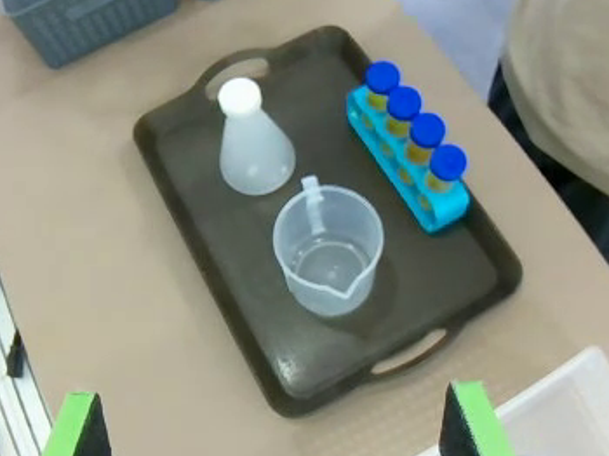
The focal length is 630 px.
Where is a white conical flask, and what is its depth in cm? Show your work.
Position in the image: (253, 143)
Edge pixels: (222, 137), (287, 135)
Size in pixels = sqrt((287 - 222)^2 + (137 - 135)^2) = 65 px
Actual size: about 6.9 cm
Distance = focal length * actual size / size in pixels = 630 * 6.9 / 65 = 66.9 cm
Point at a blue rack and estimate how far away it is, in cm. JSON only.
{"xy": [409, 166], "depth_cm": 62.3}
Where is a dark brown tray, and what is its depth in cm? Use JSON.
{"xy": [213, 202], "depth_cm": 69.8}
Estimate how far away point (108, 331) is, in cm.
65.8
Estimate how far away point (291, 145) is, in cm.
67.9
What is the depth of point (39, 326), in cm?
67.0
